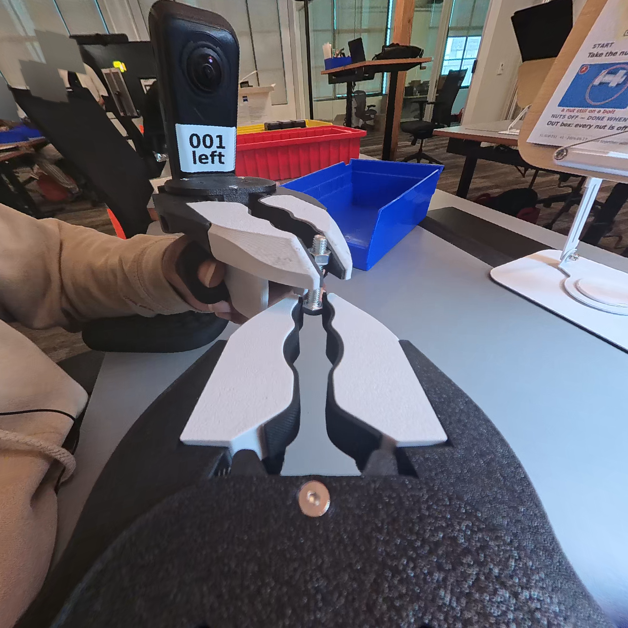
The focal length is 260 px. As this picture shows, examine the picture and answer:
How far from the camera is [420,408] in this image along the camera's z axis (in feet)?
0.233

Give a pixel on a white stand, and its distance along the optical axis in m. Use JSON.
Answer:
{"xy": [543, 282], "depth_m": 0.372}

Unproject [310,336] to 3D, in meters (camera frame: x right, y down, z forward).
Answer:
(-0.004, 0.027, 0.323)

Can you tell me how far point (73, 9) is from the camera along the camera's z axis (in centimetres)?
410.5

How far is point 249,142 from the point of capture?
907 mm

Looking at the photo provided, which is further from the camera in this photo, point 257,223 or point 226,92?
point 226,92

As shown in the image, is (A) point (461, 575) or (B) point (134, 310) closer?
(A) point (461, 575)

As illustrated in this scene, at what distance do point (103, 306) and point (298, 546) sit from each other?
0.379 metres

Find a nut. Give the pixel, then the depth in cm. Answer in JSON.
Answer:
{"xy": [321, 259], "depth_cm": 11.1}

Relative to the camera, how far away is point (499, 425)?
226 mm

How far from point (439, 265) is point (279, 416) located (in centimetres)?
43.3

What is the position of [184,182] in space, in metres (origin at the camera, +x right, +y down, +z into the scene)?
(-0.083, -0.085, 0.169)

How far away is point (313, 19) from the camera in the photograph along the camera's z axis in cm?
496.2

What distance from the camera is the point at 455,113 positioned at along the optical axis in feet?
15.948

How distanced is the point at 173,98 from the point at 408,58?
11.452 feet

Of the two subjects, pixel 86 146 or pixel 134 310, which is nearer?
pixel 134 310

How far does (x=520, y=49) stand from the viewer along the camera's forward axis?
1.470 metres

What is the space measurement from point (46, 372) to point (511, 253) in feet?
2.058

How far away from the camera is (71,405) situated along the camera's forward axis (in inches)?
9.73
